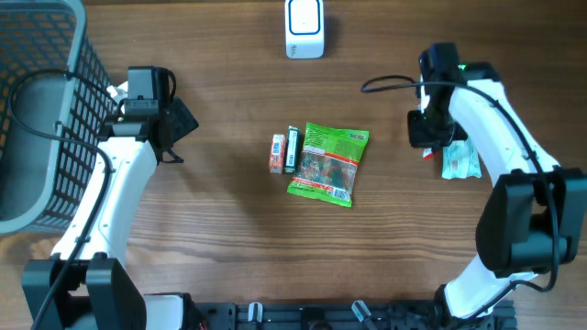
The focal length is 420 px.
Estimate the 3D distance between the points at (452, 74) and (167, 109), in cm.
47.3
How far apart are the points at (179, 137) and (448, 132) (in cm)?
47.9
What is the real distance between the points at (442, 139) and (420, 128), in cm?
4.4
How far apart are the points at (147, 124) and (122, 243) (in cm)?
16.7
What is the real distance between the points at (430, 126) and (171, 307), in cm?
52.4
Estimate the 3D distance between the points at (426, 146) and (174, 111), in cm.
46.6
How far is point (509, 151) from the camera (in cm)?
48.6
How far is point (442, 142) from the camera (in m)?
0.785
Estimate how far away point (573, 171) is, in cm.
45.4
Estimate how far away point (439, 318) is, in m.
0.699
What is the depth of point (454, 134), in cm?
76.6
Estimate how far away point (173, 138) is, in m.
0.747
